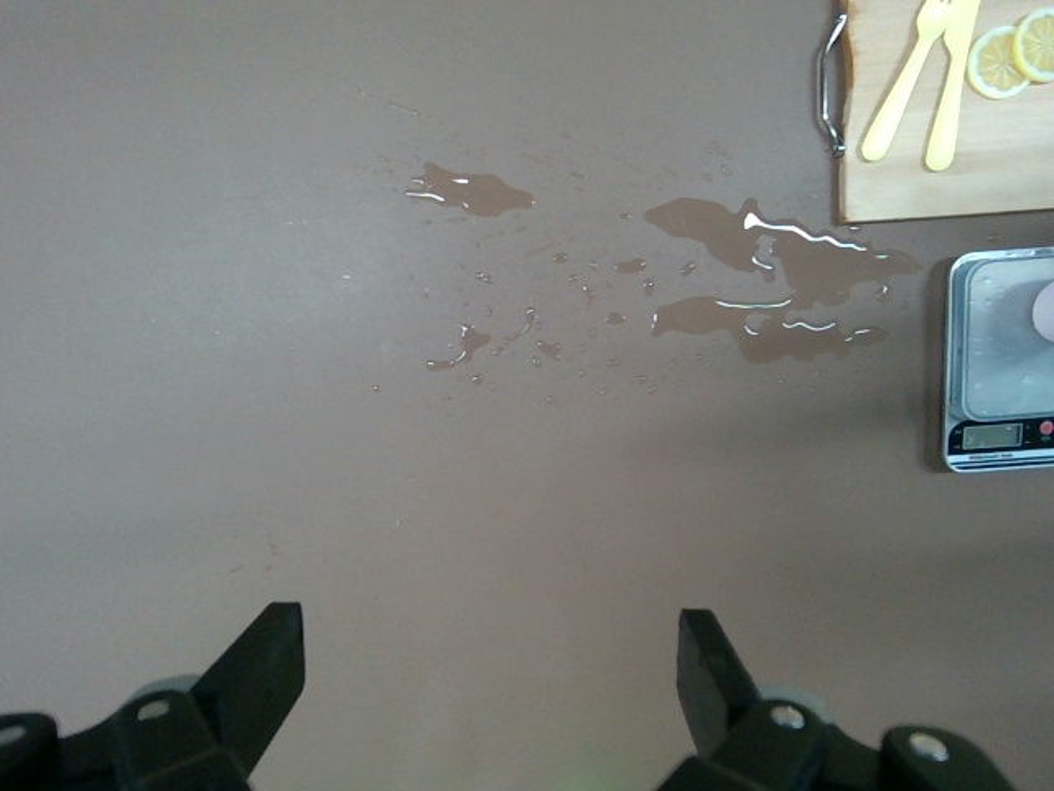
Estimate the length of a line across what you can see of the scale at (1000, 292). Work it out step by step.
Real span ≈ 20.0 cm
Edge pixels: (998, 251), (998, 468)
Span in pixels = 468 - 251 = 217 px
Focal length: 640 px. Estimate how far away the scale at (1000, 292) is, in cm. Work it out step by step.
Depth = focal length × real span / span in pixels = 640 × 20.0 / 217 = 59.0 cm
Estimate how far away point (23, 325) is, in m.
0.592
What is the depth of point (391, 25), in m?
0.551
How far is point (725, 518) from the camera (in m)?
0.627
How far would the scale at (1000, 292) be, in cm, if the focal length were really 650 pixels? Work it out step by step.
Depth = focal length × real span / span in pixels = 650 × 20.0 / 217 = 59.9 cm
